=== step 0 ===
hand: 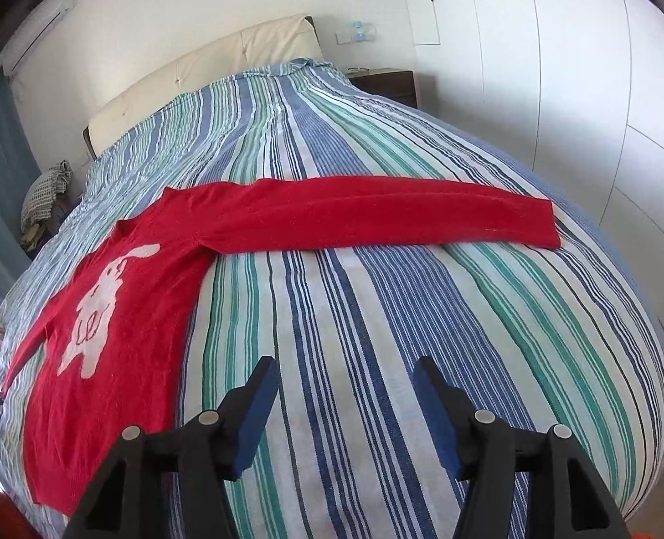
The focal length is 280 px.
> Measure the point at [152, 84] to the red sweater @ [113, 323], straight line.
Approx. 174.2 centimeters
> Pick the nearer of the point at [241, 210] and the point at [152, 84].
The point at [241, 210]
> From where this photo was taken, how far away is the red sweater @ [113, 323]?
Approx. 23.1 centimeters
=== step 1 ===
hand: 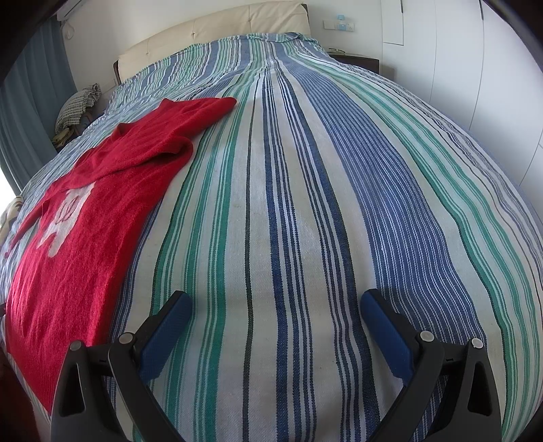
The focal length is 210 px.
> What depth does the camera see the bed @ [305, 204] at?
Approx. 12.2 centimeters
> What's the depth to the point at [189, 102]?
Approx. 28.3 centimeters
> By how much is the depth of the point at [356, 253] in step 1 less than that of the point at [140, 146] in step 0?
104.5 centimeters
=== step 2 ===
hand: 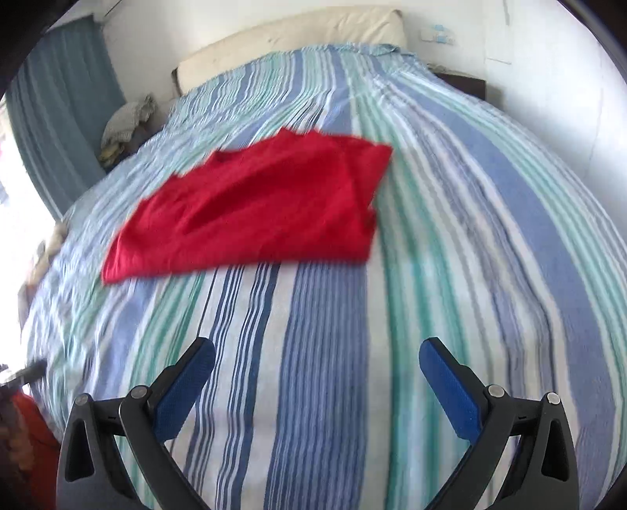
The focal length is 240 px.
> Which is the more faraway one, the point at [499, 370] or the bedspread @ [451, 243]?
The bedspread @ [451, 243]
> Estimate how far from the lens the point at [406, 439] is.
Approx. 10.5 centimeters
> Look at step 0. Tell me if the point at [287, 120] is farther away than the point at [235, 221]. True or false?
True
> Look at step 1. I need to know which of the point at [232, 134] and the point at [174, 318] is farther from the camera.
The point at [232, 134]
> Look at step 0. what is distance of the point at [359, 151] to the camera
Approx. 34.1 centimeters
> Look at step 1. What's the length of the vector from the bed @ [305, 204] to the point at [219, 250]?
Approx. 5.6 centimeters
